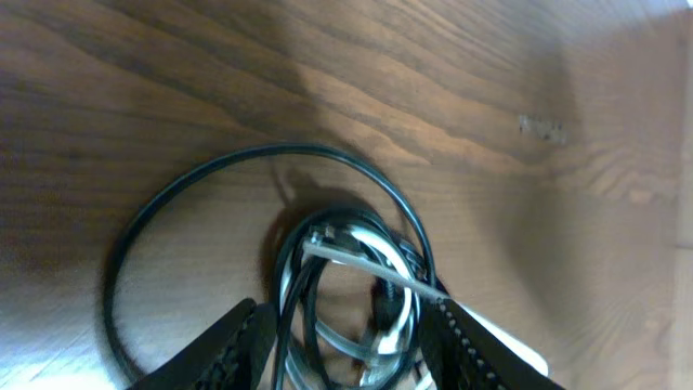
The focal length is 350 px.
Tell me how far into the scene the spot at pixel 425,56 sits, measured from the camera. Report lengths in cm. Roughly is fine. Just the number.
20
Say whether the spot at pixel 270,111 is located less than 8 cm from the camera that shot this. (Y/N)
N
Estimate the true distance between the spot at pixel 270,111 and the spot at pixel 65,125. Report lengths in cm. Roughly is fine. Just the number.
7
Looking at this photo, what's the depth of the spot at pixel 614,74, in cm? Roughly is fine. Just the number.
38
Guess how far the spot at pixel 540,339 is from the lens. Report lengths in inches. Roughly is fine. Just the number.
12
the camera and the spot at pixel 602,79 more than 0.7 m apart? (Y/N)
N
